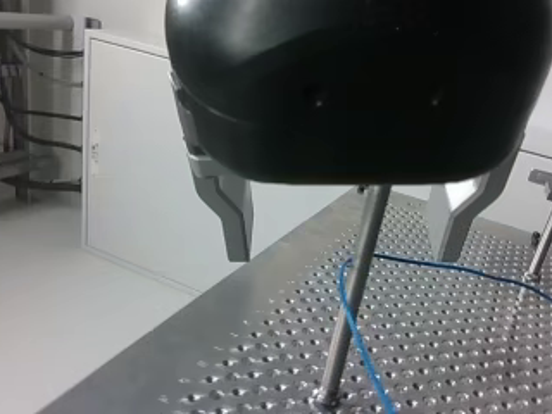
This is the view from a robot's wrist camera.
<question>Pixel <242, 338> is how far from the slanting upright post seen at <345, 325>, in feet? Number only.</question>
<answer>0.3</answer>
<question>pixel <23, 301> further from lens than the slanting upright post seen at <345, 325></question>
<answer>yep</answer>
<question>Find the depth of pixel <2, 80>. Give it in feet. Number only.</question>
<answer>6.1</answer>
